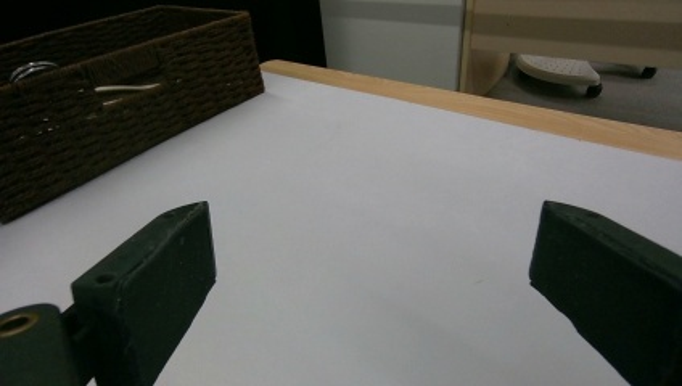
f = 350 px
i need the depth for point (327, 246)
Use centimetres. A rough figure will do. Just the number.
29
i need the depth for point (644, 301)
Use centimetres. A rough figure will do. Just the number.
6
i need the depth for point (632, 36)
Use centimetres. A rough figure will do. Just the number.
109
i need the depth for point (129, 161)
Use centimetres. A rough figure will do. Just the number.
44
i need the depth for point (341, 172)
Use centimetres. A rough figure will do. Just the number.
36
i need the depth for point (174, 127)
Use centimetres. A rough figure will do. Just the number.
47
